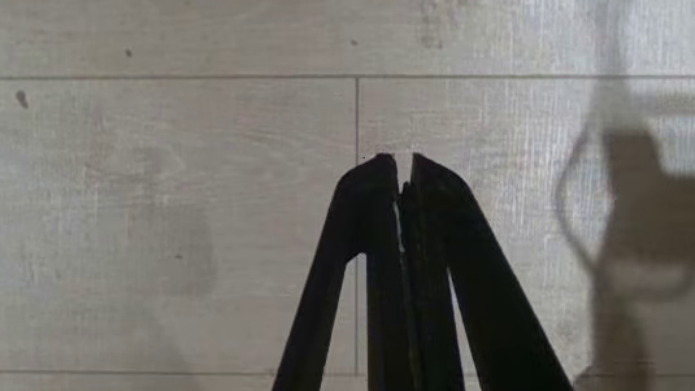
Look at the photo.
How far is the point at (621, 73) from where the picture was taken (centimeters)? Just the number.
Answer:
54.9
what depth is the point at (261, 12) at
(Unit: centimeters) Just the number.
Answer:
54.8
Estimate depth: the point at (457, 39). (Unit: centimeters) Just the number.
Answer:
54.8
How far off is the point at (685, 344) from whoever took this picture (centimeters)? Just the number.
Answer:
55.7
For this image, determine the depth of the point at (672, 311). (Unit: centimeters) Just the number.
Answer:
55.6
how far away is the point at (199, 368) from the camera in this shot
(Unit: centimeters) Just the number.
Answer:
55.6
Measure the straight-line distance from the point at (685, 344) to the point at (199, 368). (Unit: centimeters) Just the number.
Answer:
32.2
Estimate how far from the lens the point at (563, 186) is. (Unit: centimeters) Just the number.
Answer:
55.2
